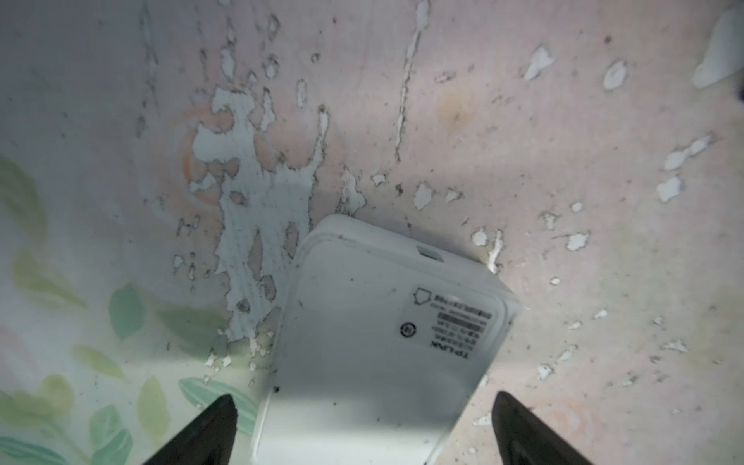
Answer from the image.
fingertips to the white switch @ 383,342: 25 mm
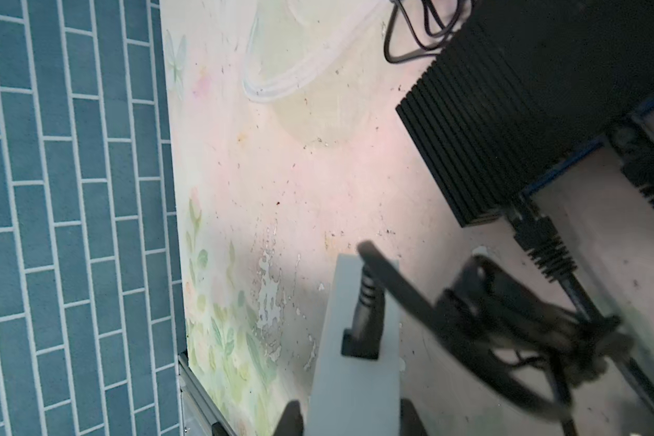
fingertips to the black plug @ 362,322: 27 mm
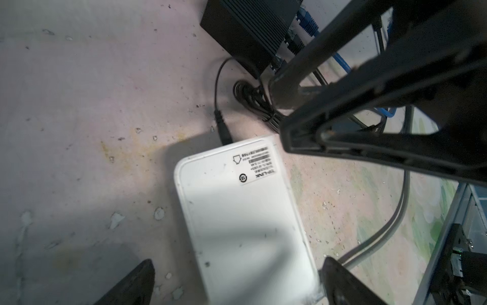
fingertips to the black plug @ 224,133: 89 mm
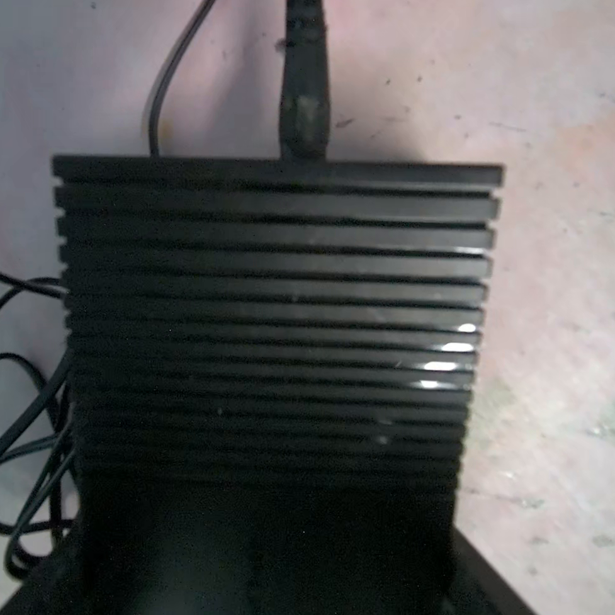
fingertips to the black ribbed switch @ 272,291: 57 mm
